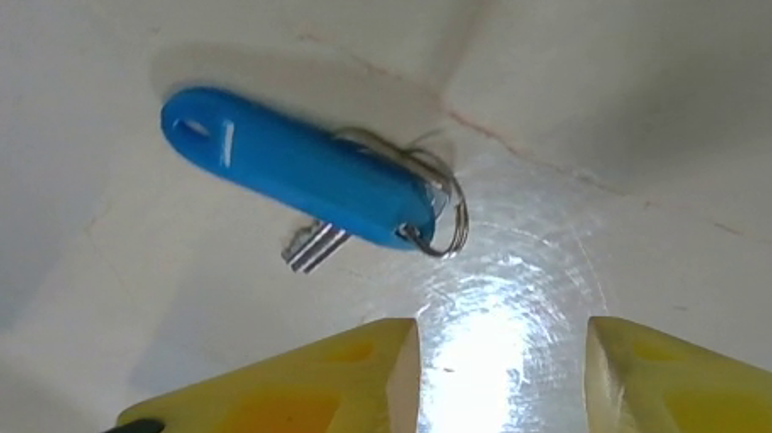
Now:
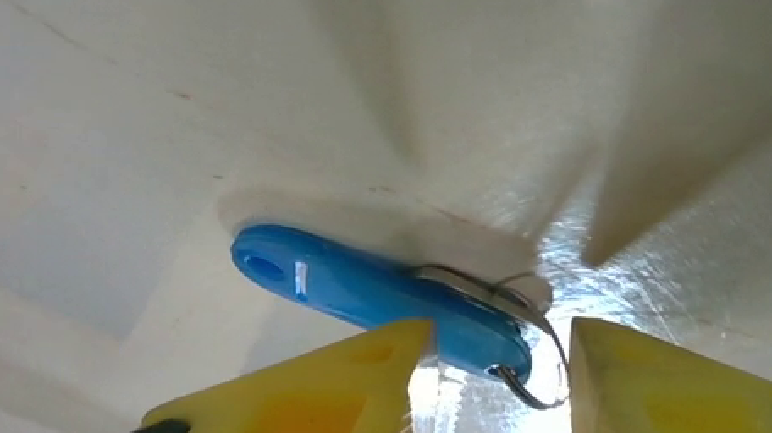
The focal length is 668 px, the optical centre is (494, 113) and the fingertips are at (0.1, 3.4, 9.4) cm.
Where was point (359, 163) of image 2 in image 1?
[290, 8]
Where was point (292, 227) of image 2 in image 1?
[221, 89]
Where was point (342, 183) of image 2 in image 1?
[273, 33]
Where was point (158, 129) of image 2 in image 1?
out of view
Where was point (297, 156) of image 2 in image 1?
[233, 3]
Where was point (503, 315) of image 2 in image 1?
[413, 175]
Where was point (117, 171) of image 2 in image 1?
[56, 25]
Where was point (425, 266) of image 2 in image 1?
[344, 129]
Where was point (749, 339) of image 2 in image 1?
[621, 198]
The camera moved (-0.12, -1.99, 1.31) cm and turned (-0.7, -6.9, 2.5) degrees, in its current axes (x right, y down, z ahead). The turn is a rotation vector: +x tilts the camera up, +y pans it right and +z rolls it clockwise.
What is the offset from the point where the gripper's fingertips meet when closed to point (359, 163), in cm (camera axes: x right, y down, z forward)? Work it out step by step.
Match in image 1: (290, 8)
Lens distortion: small
Without the rotation = (290, 8) rotated by (0.7, 6.9, -2.5) degrees = (371, 10)
Shift in y = 10 - 163 = -153 px
Pixels from centre = 10 - 113 = -103 px
Depth = (focal length × move down - pixels from centre × move ahead) / shift = (668 × (-1.99) - (-103) × 1.31) / (-153) = (-1329.32 - (-134.93)) / (-153) = -1194.39 / (-153) = 7.8 cm
Right of the camera = (x - centre x) × depth / focal length = (359 - 494) × 7.8 / 668 = -1.6 cm
Down from the camera = (y - centre y) × depth / focal length = (163 - 113) × 7.8 / 668 = 0.6 cm
From the fingertips = (right, down, depth) - fingertips = (-1.6, 0.6, 7.8) - (0.1, 3.4, 9.4) = (-1.7, -2.8, -1.6) cm
If I closed now, would that point be between the fingertips? no
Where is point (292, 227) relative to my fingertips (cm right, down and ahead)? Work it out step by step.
Match in image 1: (221, 89)
Lens distortion: small
Without the rotation = (221, 89) rotated by (0.7, 6.9, -2.5) degrees = (310, 92)
Shift in y = 92 - 227 = -135 px
Pixels from centre = 92 - 113 = -21 px
Depth = (focal length × move down - pixels from centre × move ahead) / shift = (668 × (-1.99) - (-21) × 1.31) / (-135) = (-1329.32 - (-27.51)) / (-135) = -1301.81 / (-135) = 9.6 cm
Right of the camera = (x - centre x) × depth / focal length = (292 - 494) × 9.6 / 668 = -2.9 cm
Down from the camera = (y - centre y) × depth / focal length = (227 - 113) × 9.6 / 668 = 1.6 cm
From the fingertips = (right, down, depth) - fingertips = (-2.9, 1.6, 9.6) - (0.1, 3.4, 9.4) = (-3.0, -1.8, 0.2) cm
If I closed now, would that point be between the fingertips? maybe
